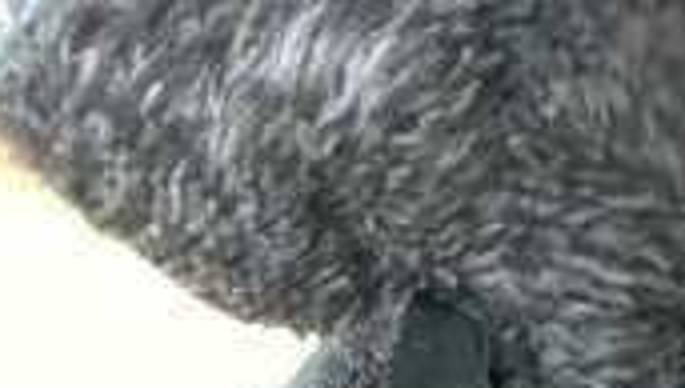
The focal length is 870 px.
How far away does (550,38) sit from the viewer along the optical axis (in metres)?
0.08

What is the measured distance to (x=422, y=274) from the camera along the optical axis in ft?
0.30

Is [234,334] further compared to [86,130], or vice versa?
[234,334]

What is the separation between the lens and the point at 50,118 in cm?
9.1

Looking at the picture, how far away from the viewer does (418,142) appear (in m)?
0.09

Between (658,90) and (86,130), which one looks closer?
(658,90)

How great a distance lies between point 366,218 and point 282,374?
0.07m

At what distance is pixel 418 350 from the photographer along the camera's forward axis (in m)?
0.08

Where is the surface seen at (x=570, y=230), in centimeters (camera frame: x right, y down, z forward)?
(2.2, 0.3, 8.2)

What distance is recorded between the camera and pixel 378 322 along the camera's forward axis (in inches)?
3.83

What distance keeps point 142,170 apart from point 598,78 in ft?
0.15

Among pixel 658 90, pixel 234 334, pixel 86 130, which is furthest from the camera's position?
pixel 234 334

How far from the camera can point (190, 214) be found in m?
0.09

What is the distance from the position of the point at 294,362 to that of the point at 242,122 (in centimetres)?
7.4

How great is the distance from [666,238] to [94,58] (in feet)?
0.18

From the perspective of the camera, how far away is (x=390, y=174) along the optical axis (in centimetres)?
8.7

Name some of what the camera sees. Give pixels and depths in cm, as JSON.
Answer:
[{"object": "grey fuzzy cloth", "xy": [618, 66], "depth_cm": 7.4}]

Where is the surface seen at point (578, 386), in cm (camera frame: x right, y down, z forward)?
(2.3, 1.9, 8.0)
